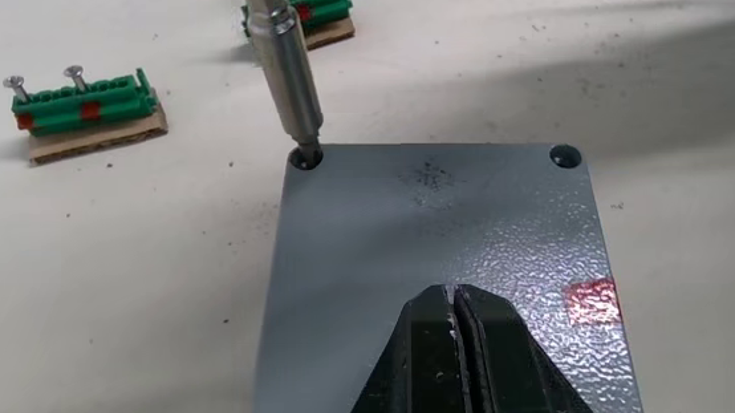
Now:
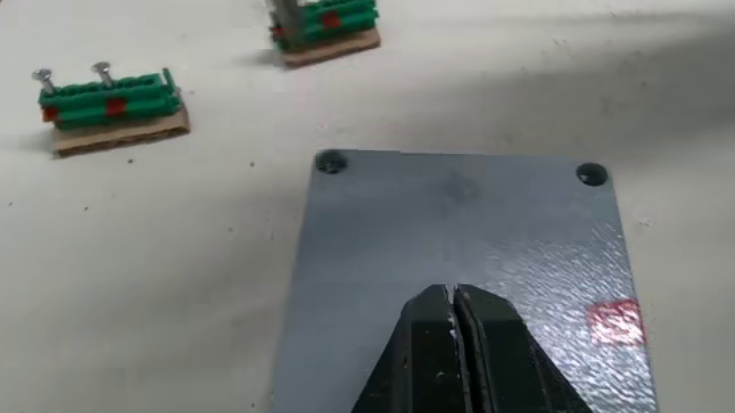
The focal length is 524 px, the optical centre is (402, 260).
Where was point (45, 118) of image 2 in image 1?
[20, 126]
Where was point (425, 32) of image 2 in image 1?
[400, 21]
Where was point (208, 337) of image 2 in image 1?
[193, 340]
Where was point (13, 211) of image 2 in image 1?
out of view
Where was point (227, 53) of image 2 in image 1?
[201, 51]
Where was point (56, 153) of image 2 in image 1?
[33, 160]
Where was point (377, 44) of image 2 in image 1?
[351, 34]
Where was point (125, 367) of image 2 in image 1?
[111, 372]
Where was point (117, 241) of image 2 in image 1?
[98, 246]
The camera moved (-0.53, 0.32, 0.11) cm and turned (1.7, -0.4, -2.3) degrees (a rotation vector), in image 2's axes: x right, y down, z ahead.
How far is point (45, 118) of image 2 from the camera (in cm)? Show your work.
Same point in image 1: (20, 126)
Lens distortion: too large to triangulate
Depth ~ 19.4 cm
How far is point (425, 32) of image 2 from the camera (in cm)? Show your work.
Same point in image 1: (400, 21)
Lens distortion: small
Corrected for the turn = (400, 21) rotated by (-1.7, 0.4, 2.3) degrees = (413, 40)
Parallax in x = 413 - 425 = -12 px
Pixels from centre = 413 - 402 = 11 px
Depth = (focal length * move right - pixels from centre * move ahead) / parallax = (524 * (-0.53) - 11 * 0.11) / (-12) = (-277.72 - 1.21) / (-12) = -278.93 / (-12) = 23.2 cm
